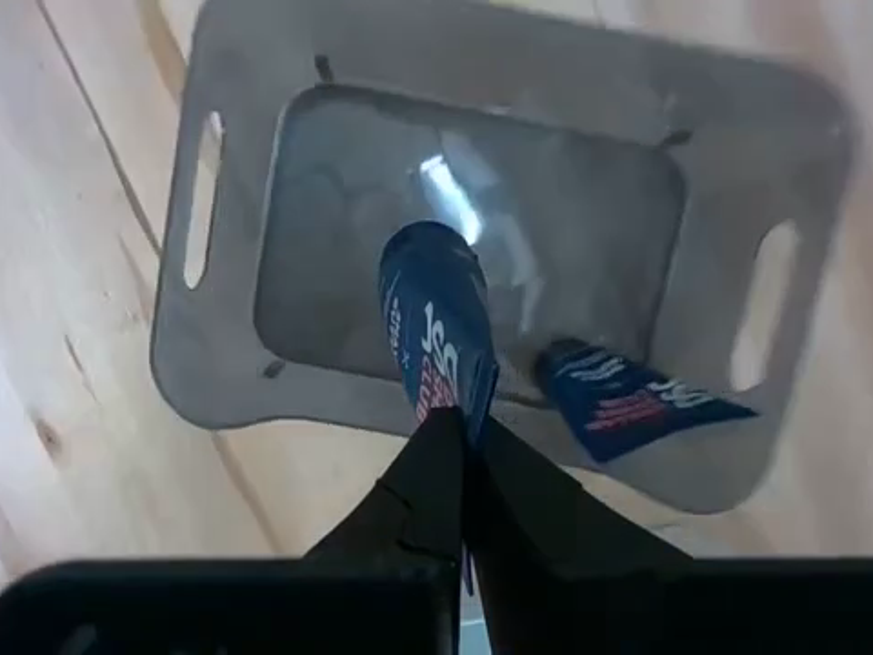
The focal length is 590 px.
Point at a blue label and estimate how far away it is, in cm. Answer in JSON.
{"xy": [626, 406], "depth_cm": 18.1}
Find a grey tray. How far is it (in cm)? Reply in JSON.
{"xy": [633, 148], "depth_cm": 24.7}
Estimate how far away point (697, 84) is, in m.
0.245
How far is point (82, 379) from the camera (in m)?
0.259
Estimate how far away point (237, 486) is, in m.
0.266
